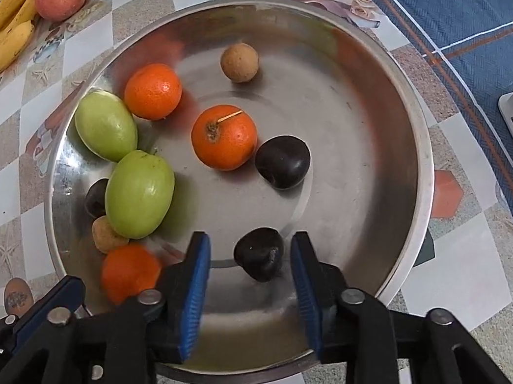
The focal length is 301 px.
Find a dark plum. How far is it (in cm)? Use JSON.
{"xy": [260, 253], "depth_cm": 14.0}
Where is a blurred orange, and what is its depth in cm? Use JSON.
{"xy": [130, 273], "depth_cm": 13.7}
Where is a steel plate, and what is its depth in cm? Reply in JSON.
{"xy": [426, 141], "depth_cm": 12.7}
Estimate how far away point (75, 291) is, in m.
0.131
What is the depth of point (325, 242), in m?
0.155
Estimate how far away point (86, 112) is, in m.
0.174
